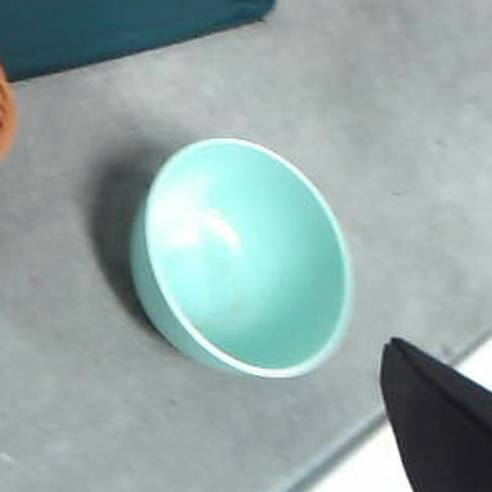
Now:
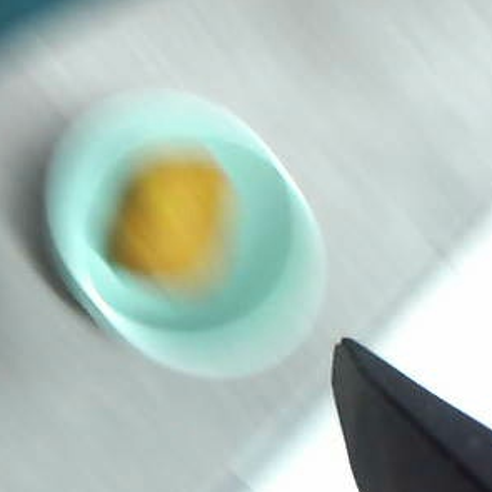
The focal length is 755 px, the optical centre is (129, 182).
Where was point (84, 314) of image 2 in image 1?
[143, 318]
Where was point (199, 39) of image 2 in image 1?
[264, 100]
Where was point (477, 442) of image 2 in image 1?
on the gripper
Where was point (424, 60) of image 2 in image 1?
[448, 163]
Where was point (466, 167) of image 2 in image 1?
[474, 264]
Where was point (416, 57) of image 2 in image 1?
[442, 159]
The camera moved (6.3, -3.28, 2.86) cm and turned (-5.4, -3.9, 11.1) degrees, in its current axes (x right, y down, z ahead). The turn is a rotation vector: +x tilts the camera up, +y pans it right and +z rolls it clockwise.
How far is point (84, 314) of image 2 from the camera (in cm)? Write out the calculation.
Same point in image 1: (143, 318)
Lens distortion: small
Without the rotation = (143, 318) rotated by (5.4, 3.9, -11.1) degrees = (213, 236)
Disparity in x = 213 − 84 = 129 px
Pixels from centre = 213 − 129 = 84 px
Depth = (focal length × move right − pixels from centre × move ahead) ÷ disparity = (755 × 6.3 − 84 × 2.86) ÷ 129 = (4756.5 − 240.24) ÷ 129 = 4516.26 ÷ 129 = 35.0 cm
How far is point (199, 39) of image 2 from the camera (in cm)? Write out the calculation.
Same point in image 1: (264, 100)
Lens distortion: small
Without the rotation = (264, 100) rotated by (5.4, 3.9, -11.1) degrees = (294, -5)
Disparity in x = 294 − 199 = 95 px
Pixels from centre = 294 − 129 = 165 px
Depth = (focal length × move right − pixels from centre × move ahead) ÷ disparity = (755 × 6.3 − 165 × 2.86) ÷ 95 = (4756.5 − 471.9) ÷ 95 = 4284.6 ÷ 95 = 45.1 cm
